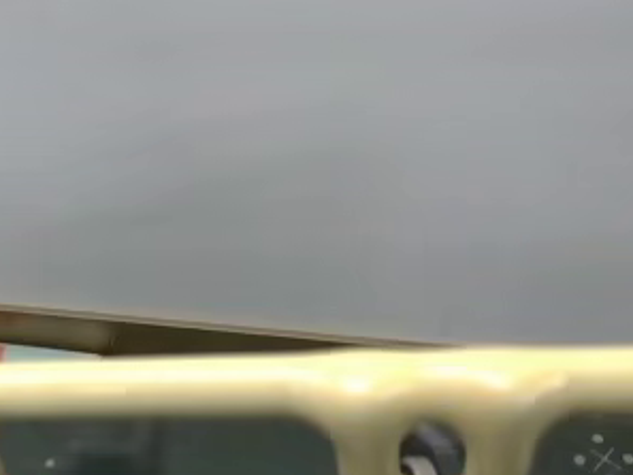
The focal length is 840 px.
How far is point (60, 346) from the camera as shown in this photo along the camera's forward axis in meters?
1.111

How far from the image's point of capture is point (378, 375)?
0.241ft

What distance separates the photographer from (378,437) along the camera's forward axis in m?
0.074

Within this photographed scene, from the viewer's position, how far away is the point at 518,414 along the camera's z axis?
75mm

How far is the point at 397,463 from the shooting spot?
0.076 m

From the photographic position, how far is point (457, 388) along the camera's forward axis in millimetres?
74

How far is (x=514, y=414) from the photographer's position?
7.5cm

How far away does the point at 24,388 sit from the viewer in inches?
2.94
